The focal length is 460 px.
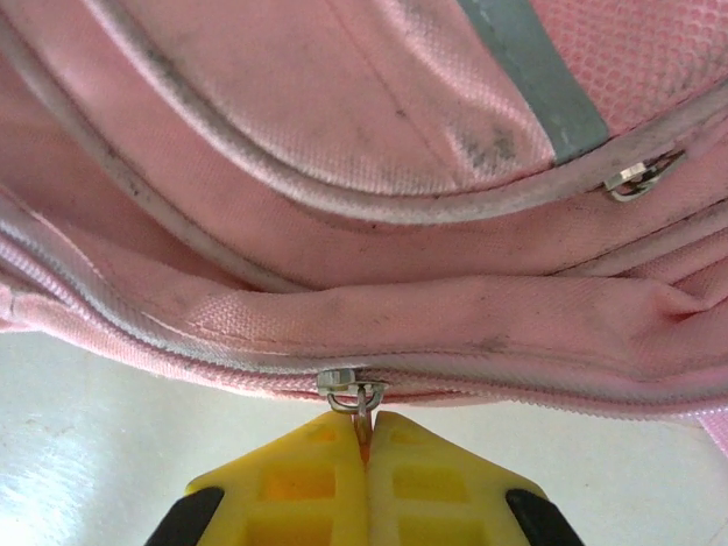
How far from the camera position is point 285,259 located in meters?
0.125

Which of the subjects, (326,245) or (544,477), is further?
(544,477)

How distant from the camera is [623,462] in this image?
168mm

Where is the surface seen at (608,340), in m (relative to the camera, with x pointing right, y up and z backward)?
(0.058, -0.016, -0.109)

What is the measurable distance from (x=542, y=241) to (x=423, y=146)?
0.132 feet

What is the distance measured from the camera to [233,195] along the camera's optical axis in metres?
0.123

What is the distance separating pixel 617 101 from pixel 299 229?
8.1 cm

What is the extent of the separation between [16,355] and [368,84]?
18.6cm

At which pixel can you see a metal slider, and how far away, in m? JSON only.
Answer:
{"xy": [352, 388], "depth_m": 0.106}

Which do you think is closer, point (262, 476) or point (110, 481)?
point (262, 476)

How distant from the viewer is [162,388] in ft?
0.605

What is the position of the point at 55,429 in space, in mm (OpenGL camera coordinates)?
(-133, -67, -193)

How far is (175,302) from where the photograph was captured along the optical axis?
0.110m

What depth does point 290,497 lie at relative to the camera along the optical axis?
72mm

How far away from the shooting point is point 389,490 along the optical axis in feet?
0.216

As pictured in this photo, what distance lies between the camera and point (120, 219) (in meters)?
0.124

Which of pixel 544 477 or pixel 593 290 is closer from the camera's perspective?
pixel 593 290
